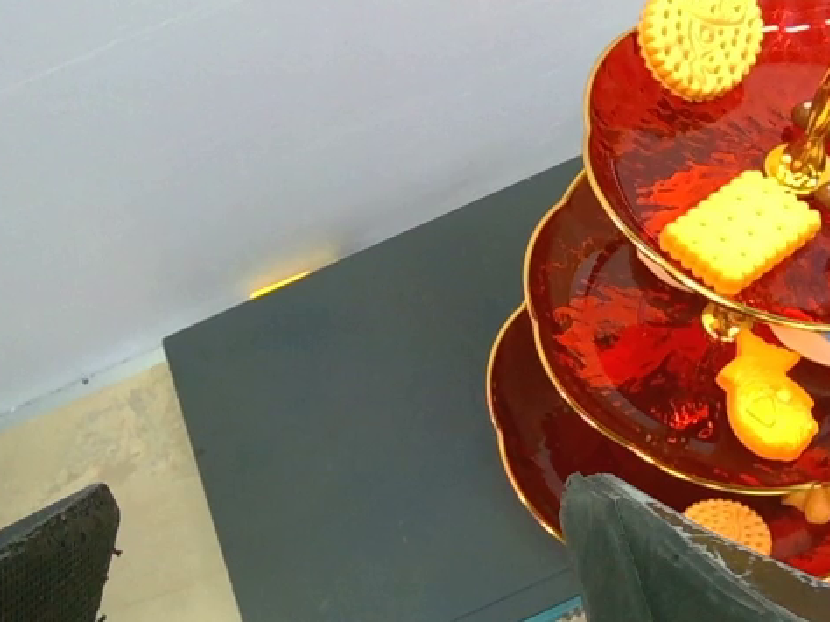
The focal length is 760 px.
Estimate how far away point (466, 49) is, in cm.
51.3
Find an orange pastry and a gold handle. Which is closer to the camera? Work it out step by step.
Orange pastry: pixel (769, 403), depth ≈ 32.7 cm
Gold handle: pixel (799, 165), depth ≈ 26.0 cm
Depths: 26.0 < 32.7
Answer: gold handle
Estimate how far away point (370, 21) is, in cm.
46.8
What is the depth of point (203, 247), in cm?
57.2
